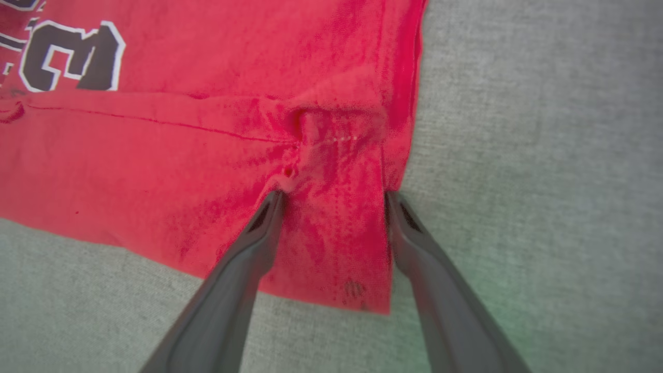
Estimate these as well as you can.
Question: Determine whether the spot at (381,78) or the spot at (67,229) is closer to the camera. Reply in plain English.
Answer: Pretty sure it's the spot at (381,78).

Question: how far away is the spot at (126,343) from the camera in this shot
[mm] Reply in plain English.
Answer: That's 119 millimeters.

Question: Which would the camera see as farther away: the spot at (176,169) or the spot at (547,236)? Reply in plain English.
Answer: That would be the spot at (176,169).

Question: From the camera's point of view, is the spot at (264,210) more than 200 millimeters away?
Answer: No

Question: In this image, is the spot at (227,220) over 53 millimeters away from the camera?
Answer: Yes

